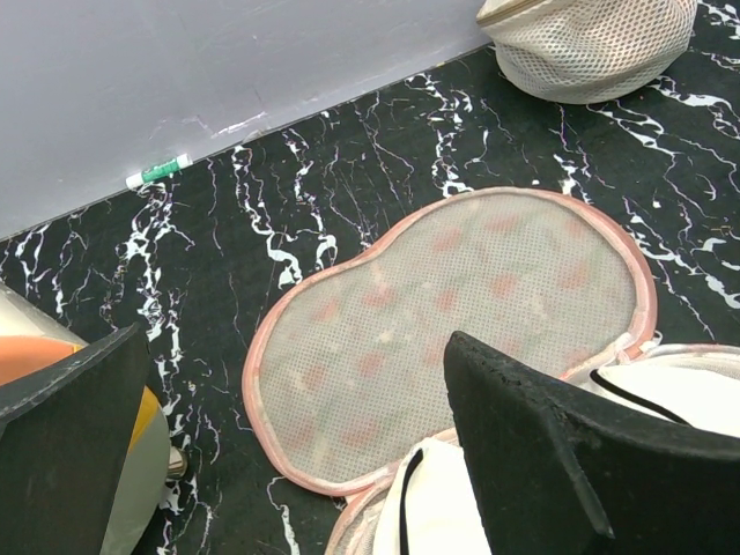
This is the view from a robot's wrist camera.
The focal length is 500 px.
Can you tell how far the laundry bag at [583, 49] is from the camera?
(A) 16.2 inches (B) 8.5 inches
A
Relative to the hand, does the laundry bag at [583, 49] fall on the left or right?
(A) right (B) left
A
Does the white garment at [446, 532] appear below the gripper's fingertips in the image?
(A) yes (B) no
A
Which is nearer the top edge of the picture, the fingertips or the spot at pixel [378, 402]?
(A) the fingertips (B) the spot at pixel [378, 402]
A
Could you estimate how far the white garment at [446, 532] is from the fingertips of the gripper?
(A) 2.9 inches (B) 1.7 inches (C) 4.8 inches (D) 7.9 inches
D
